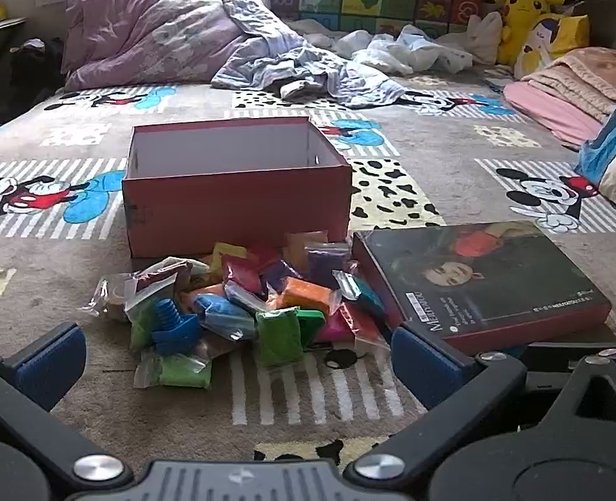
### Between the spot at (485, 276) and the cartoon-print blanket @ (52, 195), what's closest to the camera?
The spot at (485, 276)

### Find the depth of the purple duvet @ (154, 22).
Approximately 1.298 metres

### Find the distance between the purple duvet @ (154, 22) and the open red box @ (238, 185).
Approximately 1.050 metres

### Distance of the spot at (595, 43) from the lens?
Approximately 1.393 metres

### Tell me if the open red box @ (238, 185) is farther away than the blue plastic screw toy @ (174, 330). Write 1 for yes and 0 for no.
1

